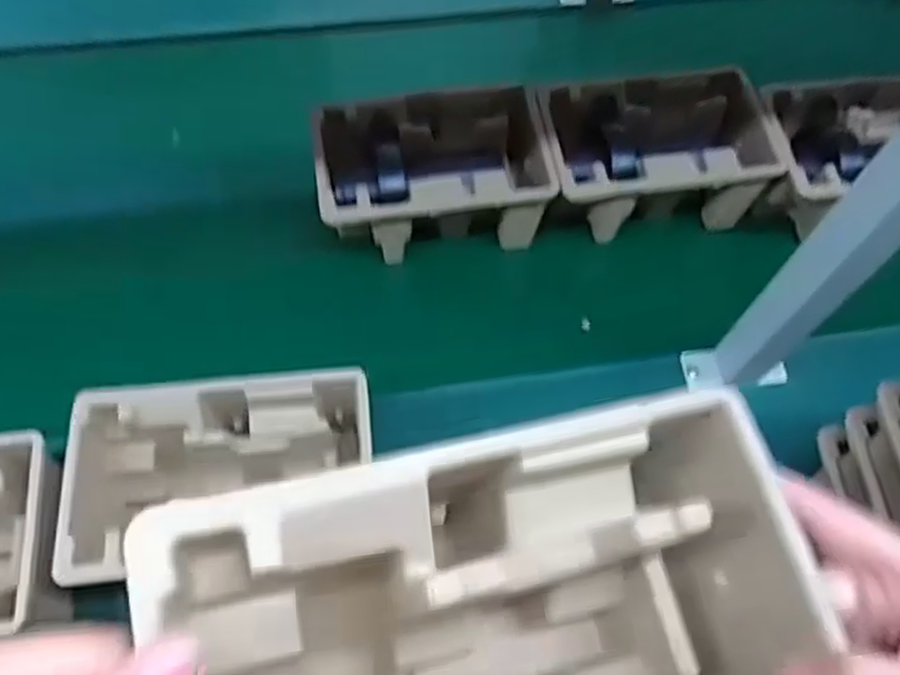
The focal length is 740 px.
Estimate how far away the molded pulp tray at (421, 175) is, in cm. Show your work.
Endpoints: (314, 175), (556, 175)
Real size: about 24.6 cm
Size in the image = 556 - 314 = 242 px
Distance from the camera = focal length * real size / size in the image = 740 * 24.6 / 242 = 75.2 cm
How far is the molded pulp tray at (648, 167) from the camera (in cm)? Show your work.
Endpoints: (556, 167), (786, 143)
Real size: about 24.1 cm
Size in the image = sqrt((786 - 556)^2 + (167 - 143)^2) = 231 px
Distance from the camera = focal length * real size / size in the image = 740 * 24.1 / 231 = 77.2 cm
